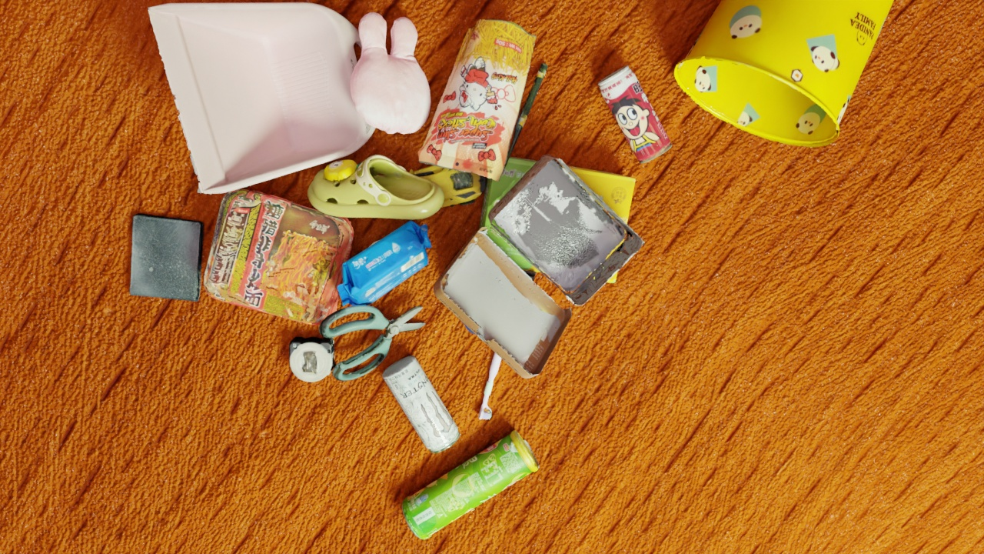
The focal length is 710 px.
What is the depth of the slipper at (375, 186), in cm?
96.1
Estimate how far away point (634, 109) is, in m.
0.994
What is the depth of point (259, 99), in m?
0.833
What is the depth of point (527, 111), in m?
0.983
